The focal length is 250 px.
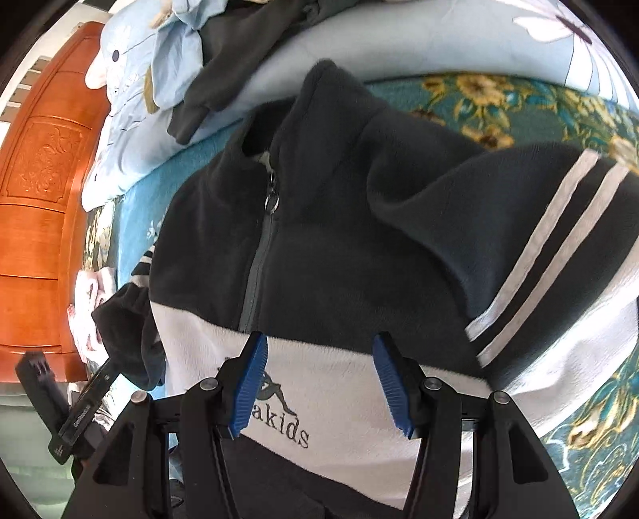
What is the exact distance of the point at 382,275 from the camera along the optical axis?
0.409 feet

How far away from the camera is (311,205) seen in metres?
0.146

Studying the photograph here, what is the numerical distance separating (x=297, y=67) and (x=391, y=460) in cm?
29.1

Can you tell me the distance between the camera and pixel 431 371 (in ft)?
0.340

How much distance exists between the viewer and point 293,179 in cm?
14.6

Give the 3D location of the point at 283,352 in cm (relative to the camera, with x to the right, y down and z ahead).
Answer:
(-2.1, 4.8, 14.1)

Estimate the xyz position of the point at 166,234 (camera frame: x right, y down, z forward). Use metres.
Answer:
(-0.128, -0.033, 0.176)

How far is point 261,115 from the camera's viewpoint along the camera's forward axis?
0.542ft

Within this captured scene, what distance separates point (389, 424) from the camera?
4.28 inches

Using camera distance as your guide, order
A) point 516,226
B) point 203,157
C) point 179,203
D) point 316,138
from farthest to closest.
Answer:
point 203,157, point 179,203, point 316,138, point 516,226

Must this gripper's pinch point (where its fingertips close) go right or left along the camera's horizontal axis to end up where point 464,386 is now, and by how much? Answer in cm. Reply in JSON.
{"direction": "right", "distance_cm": 7.1}

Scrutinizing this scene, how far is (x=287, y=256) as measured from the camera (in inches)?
5.81

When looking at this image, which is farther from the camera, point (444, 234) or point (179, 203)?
point (179, 203)

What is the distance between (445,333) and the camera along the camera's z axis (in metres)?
0.105

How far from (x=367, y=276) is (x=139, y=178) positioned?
0.416m

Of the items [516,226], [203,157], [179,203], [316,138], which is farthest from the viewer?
[203,157]

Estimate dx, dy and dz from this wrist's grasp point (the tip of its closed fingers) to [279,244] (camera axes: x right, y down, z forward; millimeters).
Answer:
(-26, -55, 23)

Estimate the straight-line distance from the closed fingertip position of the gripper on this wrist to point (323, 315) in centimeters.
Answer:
1.4

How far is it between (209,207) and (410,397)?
175 mm

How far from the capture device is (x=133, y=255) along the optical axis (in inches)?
12.45

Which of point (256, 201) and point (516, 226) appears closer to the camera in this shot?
point (516, 226)

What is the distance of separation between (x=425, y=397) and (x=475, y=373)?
50 mm

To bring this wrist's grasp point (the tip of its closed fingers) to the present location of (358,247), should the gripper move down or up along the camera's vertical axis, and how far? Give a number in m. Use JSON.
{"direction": "up", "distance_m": 0.050}

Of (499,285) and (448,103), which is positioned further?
(448,103)

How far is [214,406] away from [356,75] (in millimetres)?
232

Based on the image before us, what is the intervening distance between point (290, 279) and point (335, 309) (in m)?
0.033

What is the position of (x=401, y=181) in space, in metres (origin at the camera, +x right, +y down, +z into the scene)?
(0.042, -0.045, 0.111)
